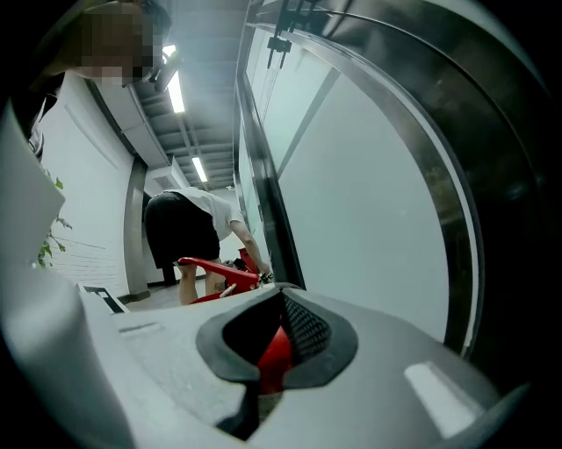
The camera depth at the spot at pixel (174, 144) is two hundred forty-nine centimetres.
Measured from the camera, the closer of the spot at pixel (237, 185) and the spot at pixel (375, 138) is the spot at pixel (375, 138).
The distance separating the spot at pixel (375, 138) and the spot at pixel (191, 124) is roughly three hundred fifty-seven centimetres.
